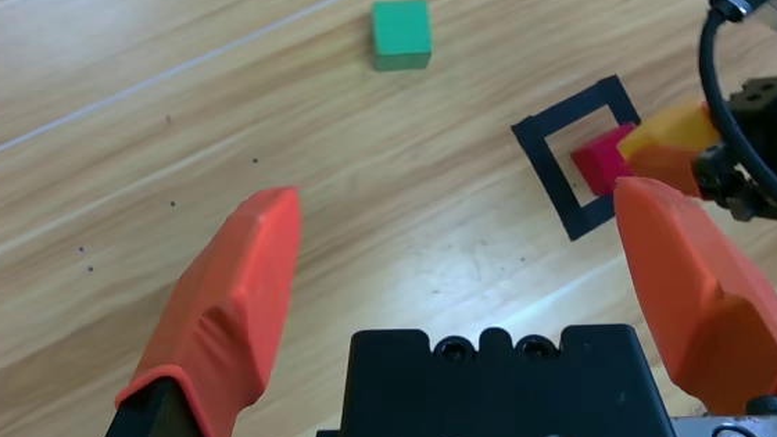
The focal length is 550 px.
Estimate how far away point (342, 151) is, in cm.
41.8
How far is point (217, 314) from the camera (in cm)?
9.1
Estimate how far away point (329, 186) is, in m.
0.414
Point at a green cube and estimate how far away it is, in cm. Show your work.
Pixel: (400, 33)
Opposite edges: (398, 0), (402, 70)
Apparent size = √((402 − 398)² + (70 − 0)²) = 70 px
Actual size ≈ 5.2 cm
Depth = focal length × actual size / apparent size = 550 × 5.2 / 70 = 40.9 cm
